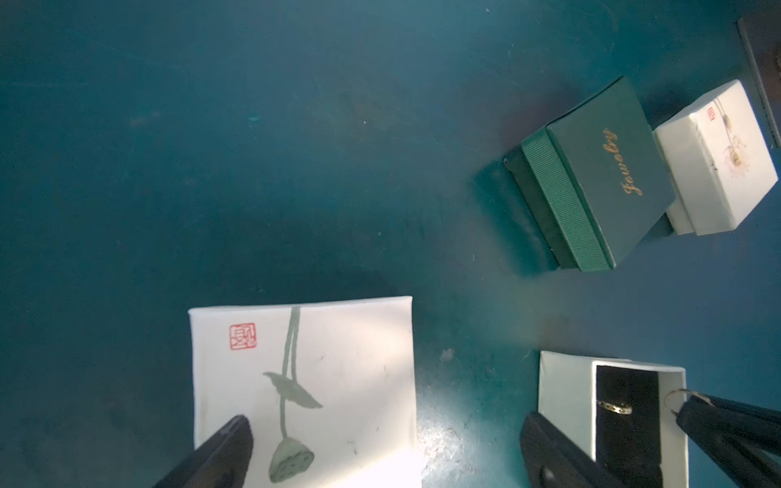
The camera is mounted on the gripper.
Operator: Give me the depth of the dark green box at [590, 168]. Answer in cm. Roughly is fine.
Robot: Somewhere near 15 cm.
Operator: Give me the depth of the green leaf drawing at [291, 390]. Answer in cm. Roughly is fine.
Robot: Somewhere near 10 cm.
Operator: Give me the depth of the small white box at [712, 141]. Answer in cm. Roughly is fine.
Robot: Somewhere near 19 cm.
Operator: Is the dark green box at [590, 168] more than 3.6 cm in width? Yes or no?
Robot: yes
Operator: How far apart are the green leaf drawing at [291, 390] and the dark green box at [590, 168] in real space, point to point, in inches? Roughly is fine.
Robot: I'd say 7 in.
